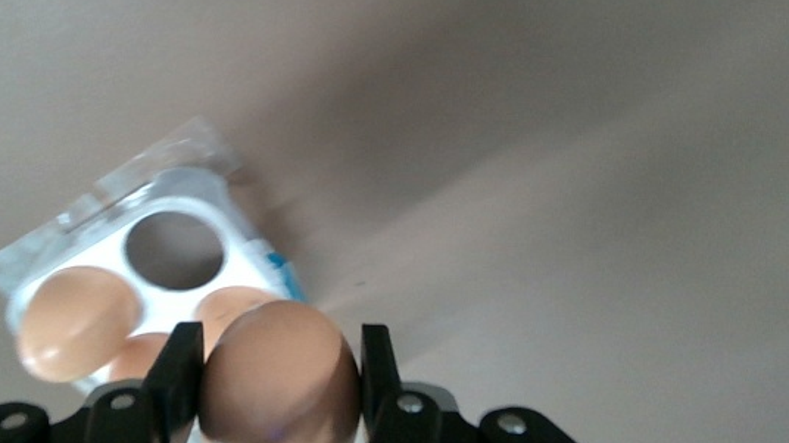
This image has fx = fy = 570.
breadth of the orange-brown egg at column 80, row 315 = 1.5 in.
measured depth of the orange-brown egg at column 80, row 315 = 8.4 in.
